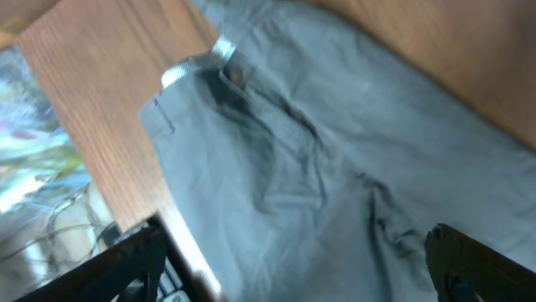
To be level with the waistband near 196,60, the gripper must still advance 29.4 cm.
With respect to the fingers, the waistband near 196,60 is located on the left.
